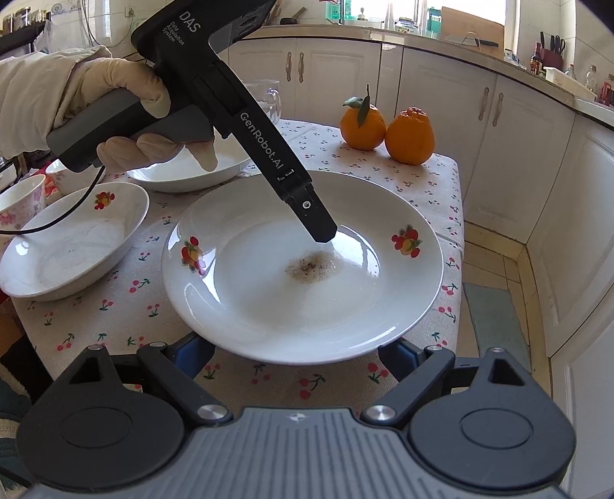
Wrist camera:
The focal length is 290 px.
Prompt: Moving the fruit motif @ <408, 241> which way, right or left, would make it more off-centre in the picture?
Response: right

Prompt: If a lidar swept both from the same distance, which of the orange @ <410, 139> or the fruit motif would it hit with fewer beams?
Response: the fruit motif

